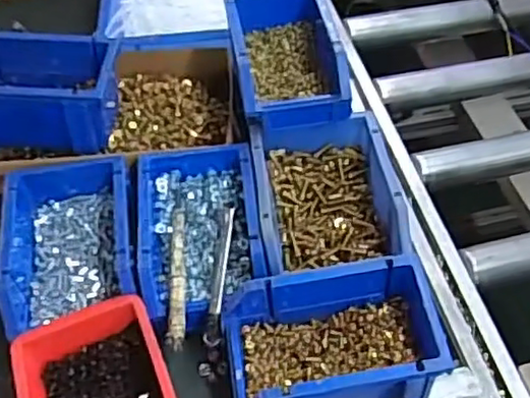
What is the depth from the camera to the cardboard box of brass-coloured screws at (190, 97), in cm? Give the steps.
Edges: (110, 133), (238, 132)
True span across the view ≈ 13.4 cm
Apparent span = √((238 - 110)² + (133 - 132)²) = 128 px
Focal length ≈ 660 px
Distance = focal length × true span / apparent span = 660 × 13.4 / 128 = 69.1 cm
